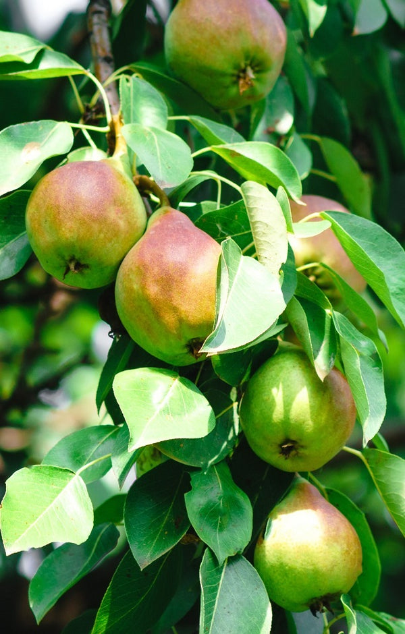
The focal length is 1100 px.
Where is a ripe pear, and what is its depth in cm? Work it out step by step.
Pixel: (169, 287)
Endpoints: (167, 361), (172, 209)
Span in the image = √((172 - 167)² + (361 - 209)²) = 152 px
Physical span ≈ 8.6 cm
Distance = focal length · physical span / span in the image = 1100 · 8.6 / 152 = 62.2 cm
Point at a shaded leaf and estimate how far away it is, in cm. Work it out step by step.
Pixel: (161, 407)
Endpoints: (113, 388), (214, 424)
Span in the image = √((214 - 113)² + (424 - 388)²) = 107 px
Physical span ≈ 5.8 cm
Distance = focal length · physical span / span in the image = 1100 · 5.8 / 107 = 59.6 cm
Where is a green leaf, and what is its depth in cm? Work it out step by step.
Pixel: (362, 375)
Endpoints: (339, 313), (376, 433)
Span in the image = √((376 - 339)² + (433 - 313)²) = 126 px
Physical span ≈ 7.2 cm
Distance = focal length · physical span / span in the image = 1100 · 7.2 / 126 = 62.9 cm
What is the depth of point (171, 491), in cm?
65.9
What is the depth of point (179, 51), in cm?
80.3
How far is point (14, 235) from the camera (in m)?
0.708
